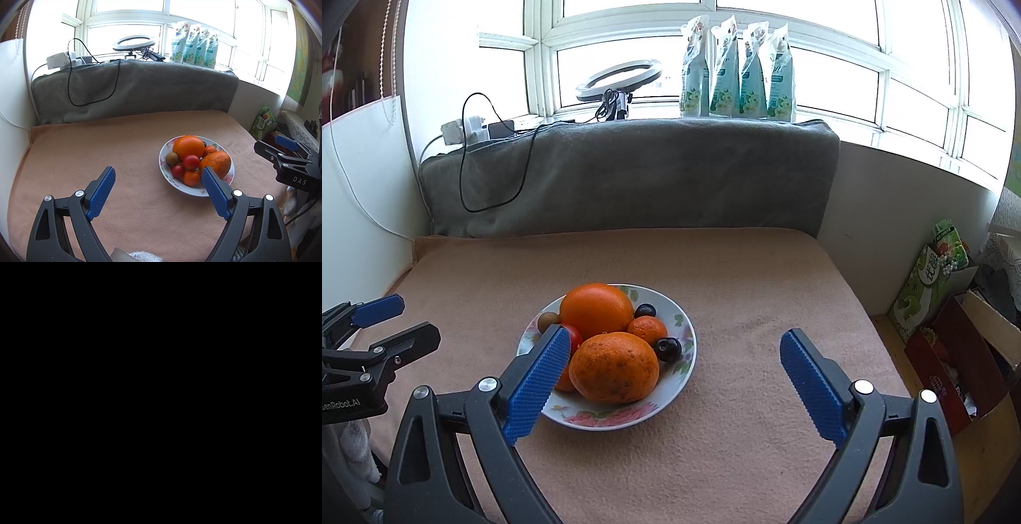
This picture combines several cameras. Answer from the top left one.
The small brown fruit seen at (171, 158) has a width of 26 millimeters.
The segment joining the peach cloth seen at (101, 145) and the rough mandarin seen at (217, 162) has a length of 291 millimeters.
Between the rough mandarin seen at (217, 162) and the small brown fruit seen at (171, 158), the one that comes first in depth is the rough mandarin.
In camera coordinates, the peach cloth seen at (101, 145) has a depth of 316 millimeters.
